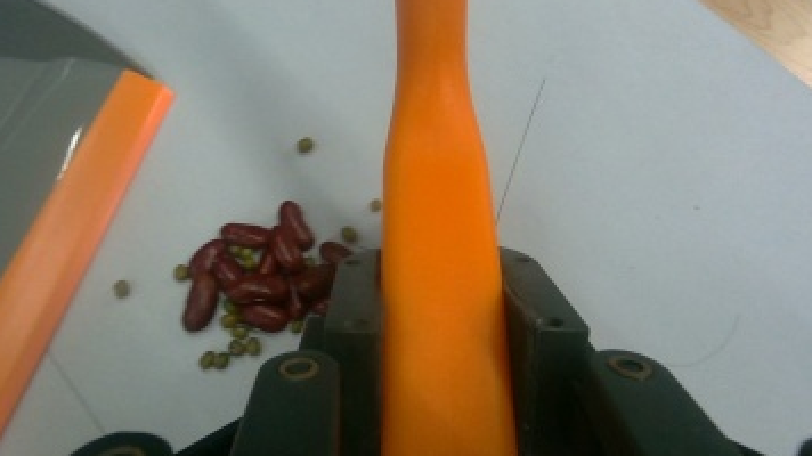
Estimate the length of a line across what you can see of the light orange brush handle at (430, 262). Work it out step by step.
True size ≈ 2.1 cm
Opposite edges: (382, 262), (498, 262)
Size in the image = 498 - 382 = 116 px
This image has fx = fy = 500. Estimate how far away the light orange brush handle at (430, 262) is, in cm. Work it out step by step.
Depth = focal length * true size / size in the image = 500 * 2.1 / 116 = 9.1 cm
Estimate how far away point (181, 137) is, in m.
0.17
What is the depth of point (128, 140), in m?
0.16
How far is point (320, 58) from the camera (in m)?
0.19
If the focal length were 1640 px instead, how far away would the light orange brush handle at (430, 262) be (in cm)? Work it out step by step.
Depth = focal length * true size / size in the image = 1640 * 2.1 / 116 = 29.7 cm
